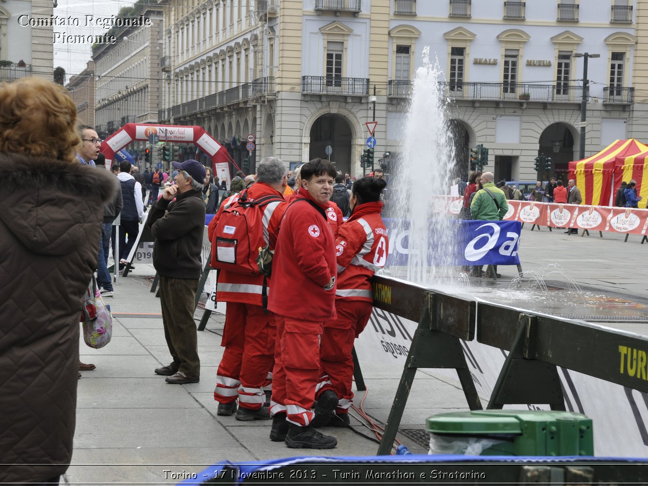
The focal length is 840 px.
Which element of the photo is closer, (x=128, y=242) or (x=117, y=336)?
(x=117, y=336)

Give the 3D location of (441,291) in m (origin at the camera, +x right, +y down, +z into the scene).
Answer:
(0.69, 0.29, 4.92)

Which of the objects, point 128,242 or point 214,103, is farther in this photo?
point 214,103

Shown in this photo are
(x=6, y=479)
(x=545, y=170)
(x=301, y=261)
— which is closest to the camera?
(x=6, y=479)

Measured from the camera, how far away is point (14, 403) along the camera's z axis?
249cm

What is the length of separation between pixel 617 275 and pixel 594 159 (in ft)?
70.7

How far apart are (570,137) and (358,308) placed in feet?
181

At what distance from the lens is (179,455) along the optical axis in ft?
16.3

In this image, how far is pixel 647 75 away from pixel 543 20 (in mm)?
7374

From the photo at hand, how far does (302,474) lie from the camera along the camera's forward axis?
2.23m

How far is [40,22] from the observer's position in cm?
3345

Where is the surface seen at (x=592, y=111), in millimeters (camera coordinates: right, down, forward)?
(16731, -8180, 52290)

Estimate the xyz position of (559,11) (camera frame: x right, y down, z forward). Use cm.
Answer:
(1491, -1465, 5310)

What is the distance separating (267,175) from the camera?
613 centimetres

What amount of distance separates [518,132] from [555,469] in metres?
52.1

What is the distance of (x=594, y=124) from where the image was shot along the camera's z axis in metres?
52.5

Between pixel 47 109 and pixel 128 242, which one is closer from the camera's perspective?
pixel 47 109

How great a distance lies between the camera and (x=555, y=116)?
5279 cm

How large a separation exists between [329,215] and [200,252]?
1.22m

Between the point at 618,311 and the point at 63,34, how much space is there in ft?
37.7

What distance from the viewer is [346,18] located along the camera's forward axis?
166ft

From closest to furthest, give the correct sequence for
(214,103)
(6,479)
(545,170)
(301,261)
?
(6,479)
(301,261)
(545,170)
(214,103)

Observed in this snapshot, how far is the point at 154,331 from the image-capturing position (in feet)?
30.6
